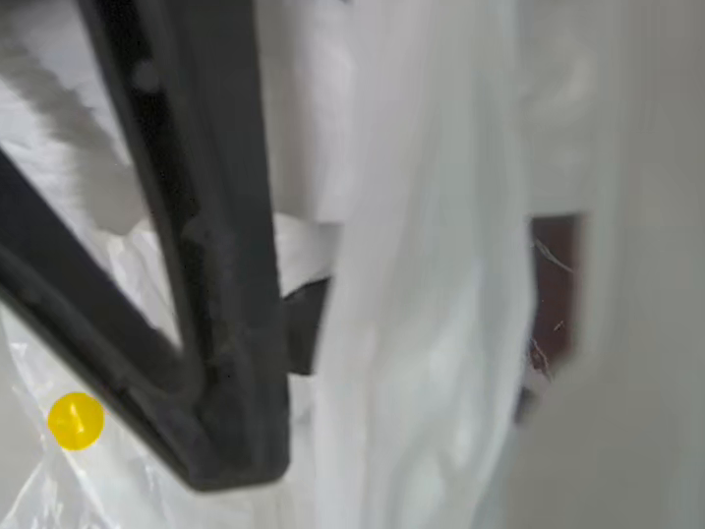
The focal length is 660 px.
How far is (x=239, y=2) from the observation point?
0.061 meters

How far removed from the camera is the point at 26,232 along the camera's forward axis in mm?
76

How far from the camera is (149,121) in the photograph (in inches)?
2.38

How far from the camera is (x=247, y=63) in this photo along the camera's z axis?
0.063 m

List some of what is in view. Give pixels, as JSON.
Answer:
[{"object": "white handle", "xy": [415, 121]}]
